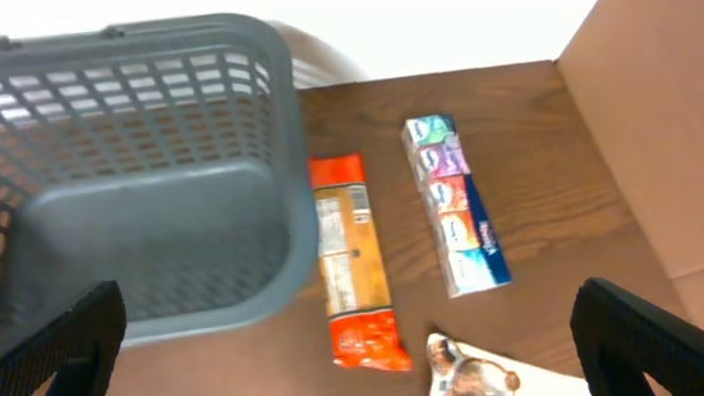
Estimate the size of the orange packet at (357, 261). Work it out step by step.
Physical size: about 29.2 cm
Opposite edges: (343, 155), (373, 368)
Size in pixels = sqrt((373 - 343)^2 + (368 - 155)^2) = 215 px
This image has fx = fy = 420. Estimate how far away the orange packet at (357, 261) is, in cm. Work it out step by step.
Distance = focal length * physical size / size in pixels = 420 * 29.2 / 215 = 57.0 cm
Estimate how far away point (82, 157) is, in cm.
53.4
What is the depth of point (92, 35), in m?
0.408
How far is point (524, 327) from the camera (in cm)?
55.4
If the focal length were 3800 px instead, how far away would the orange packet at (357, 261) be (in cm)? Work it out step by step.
Distance = focal length * physical size / size in pixels = 3800 * 29.2 / 215 = 516.1 cm
